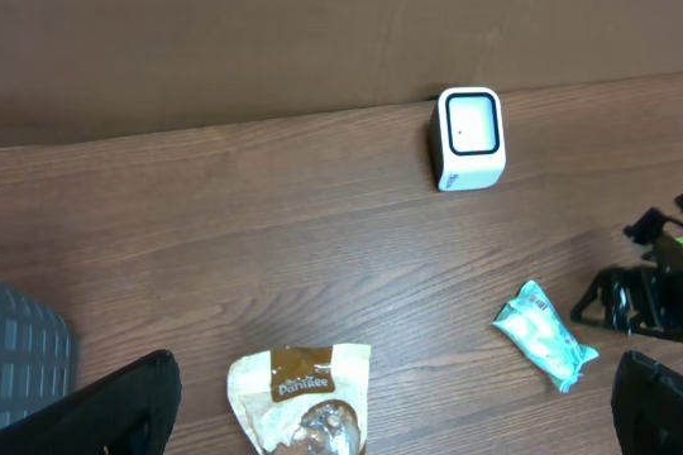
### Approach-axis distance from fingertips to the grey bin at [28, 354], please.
approximately 20 cm

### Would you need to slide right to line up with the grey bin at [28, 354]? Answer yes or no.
no

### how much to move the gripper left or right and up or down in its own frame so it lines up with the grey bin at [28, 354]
left 32 cm and down 18 cm

